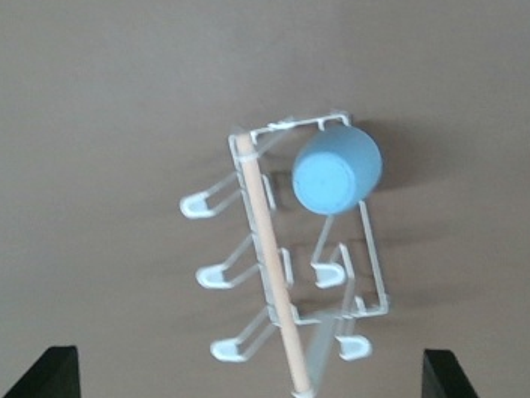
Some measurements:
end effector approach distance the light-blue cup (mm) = 316
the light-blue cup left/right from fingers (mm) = right 51
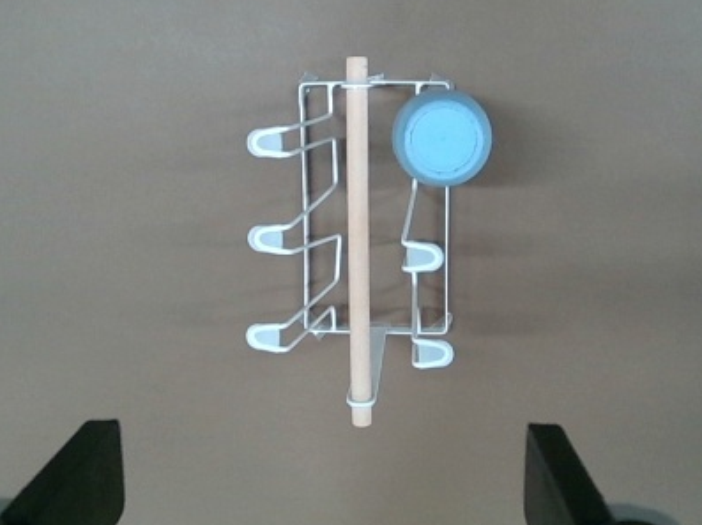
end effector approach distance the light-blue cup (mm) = 294
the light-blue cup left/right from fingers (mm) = right 59
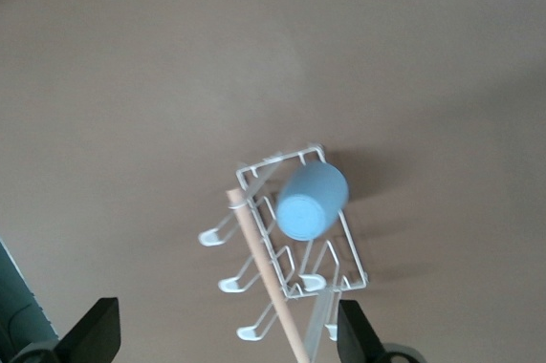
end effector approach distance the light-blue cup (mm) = 223
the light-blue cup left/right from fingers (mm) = right 72
